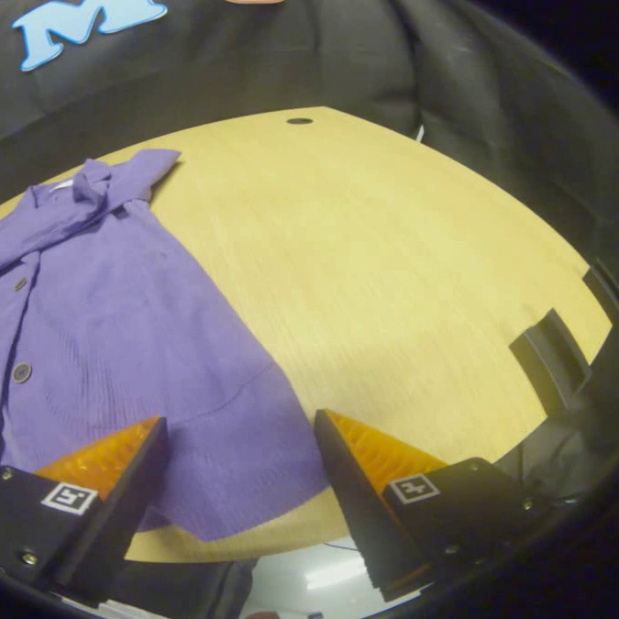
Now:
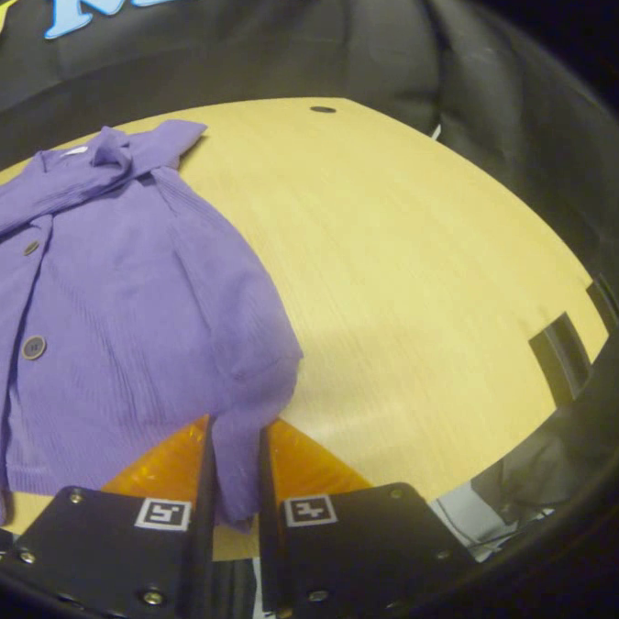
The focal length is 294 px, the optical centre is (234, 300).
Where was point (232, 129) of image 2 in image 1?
[207, 152]
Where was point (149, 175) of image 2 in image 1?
[121, 209]
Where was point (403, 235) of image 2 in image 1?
[363, 245]
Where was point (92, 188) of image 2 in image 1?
[72, 224]
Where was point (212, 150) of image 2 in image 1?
[185, 177]
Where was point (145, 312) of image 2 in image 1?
[109, 339]
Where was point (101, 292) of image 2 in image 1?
[75, 323]
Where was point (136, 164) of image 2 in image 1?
[110, 199]
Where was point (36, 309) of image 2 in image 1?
[24, 339]
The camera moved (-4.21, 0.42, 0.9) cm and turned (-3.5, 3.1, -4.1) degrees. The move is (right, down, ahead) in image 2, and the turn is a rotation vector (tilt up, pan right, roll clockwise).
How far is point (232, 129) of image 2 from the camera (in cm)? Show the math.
Match in image 1: (207, 152)
Lens distortion: too large to triangulate
Estimated depth ≈ 38.2 cm
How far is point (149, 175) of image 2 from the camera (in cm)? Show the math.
Match in image 1: (121, 209)
Lens distortion: too large to triangulate
Estimated depth ≈ 27.3 cm
